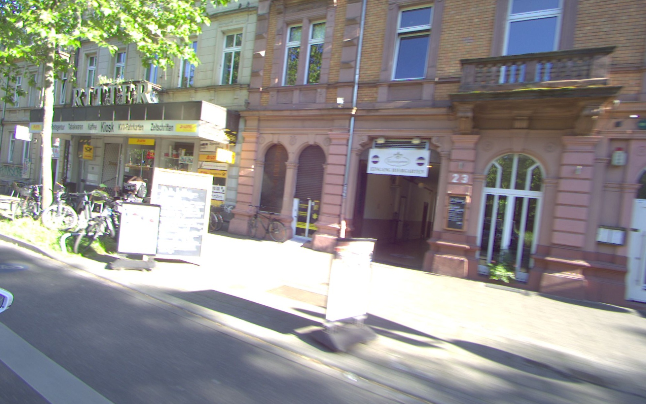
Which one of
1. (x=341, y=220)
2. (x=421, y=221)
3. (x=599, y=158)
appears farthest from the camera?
(x=421, y=221)

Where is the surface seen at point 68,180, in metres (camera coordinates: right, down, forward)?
(-13.82, -1.56, 17.90)

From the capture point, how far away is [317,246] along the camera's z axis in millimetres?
10535

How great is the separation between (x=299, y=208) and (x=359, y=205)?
209cm

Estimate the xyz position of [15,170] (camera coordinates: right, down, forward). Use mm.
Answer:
(-19320, -2461, 20764)

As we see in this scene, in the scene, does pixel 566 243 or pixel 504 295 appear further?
pixel 566 243

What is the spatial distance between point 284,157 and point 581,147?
335 inches

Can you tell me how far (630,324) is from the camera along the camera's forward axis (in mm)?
5866

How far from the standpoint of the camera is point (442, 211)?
30.1ft

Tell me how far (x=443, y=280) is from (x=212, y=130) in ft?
28.4

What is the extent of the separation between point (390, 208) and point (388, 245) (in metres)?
1.90

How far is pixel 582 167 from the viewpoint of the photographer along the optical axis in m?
7.69

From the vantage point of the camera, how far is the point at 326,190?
10.6 meters

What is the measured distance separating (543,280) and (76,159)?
21.5 m

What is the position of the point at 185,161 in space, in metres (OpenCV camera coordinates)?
(-5.81, -2.01, 13.87)

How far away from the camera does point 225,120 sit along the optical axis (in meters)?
11.8

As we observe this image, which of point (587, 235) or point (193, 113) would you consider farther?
point (193, 113)

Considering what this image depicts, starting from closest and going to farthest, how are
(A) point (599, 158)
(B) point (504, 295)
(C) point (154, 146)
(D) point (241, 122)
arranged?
1. (B) point (504, 295)
2. (A) point (599, 158)
3. (D) point (241, 122)
4. (C) point (154, 146)

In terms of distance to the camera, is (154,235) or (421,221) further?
(421,221)

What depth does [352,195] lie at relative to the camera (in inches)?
413

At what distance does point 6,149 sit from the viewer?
2151cm

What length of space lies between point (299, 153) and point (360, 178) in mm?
2300

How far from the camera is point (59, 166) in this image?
1795 cm
